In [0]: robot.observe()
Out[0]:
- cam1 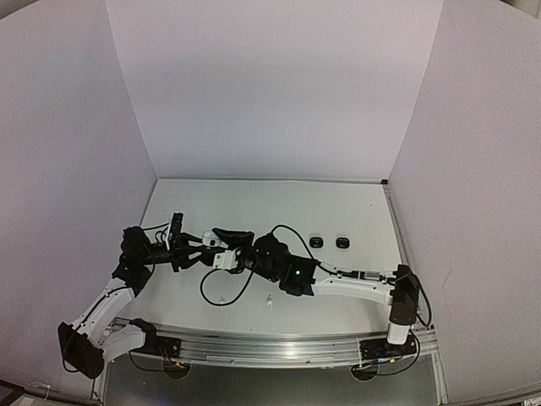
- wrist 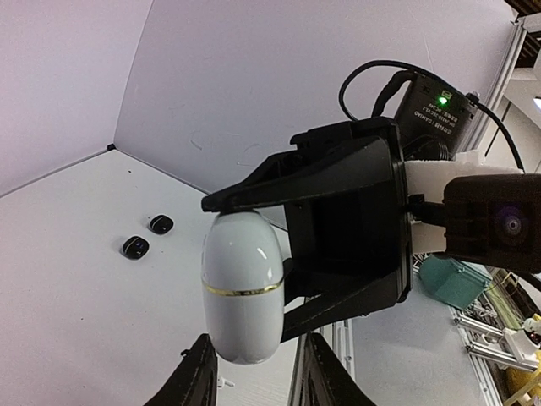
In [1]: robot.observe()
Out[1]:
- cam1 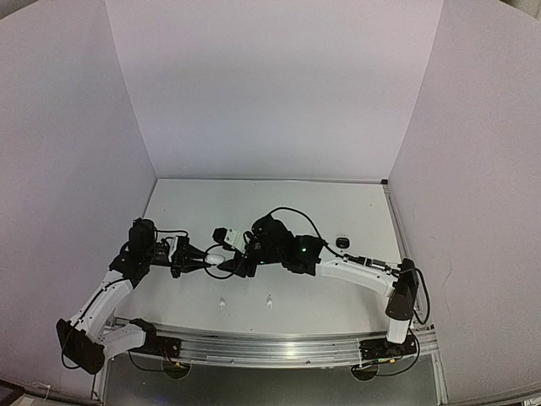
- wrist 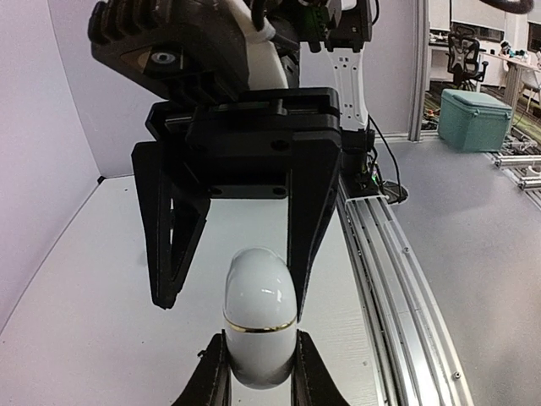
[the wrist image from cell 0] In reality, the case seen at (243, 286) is 0.02 m wide.
